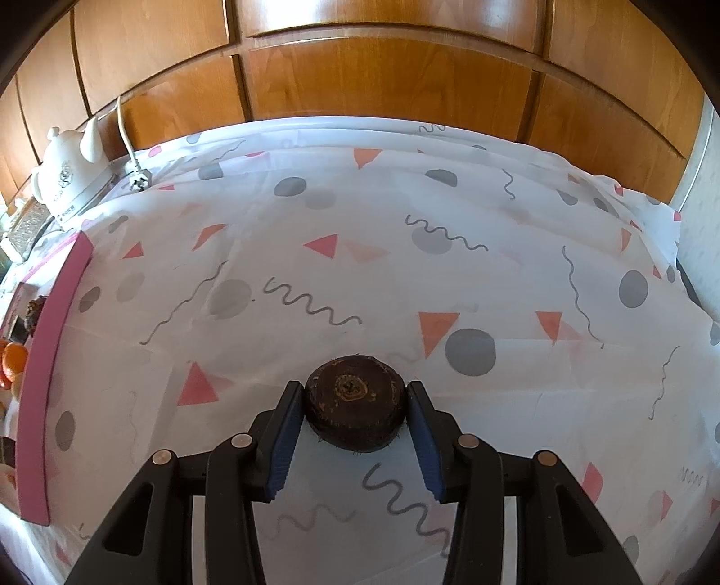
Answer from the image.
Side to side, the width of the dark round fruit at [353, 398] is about 4.2 centimetres.
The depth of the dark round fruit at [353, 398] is 10.6 centimetres.
